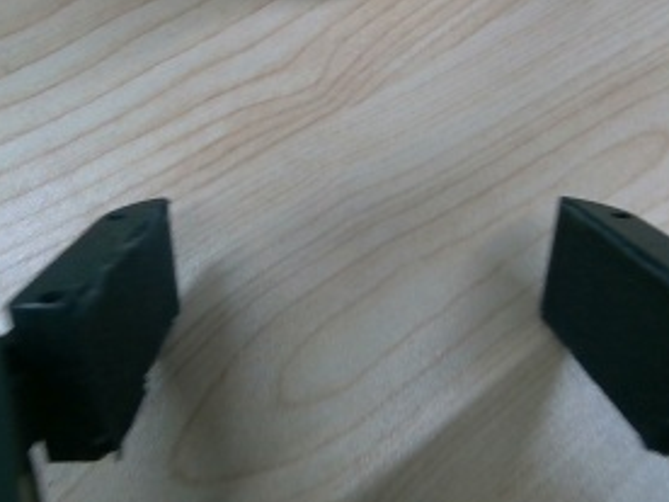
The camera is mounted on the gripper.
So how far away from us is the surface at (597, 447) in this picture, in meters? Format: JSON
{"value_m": 0.095}
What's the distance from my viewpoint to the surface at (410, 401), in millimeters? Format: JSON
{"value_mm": 98}
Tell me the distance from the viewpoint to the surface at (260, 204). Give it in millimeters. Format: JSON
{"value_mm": 113}
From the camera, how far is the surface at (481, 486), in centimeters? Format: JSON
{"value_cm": 9.2}
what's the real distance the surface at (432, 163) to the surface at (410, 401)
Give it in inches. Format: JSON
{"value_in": 2.1}
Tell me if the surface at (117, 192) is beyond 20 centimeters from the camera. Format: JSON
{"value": false}
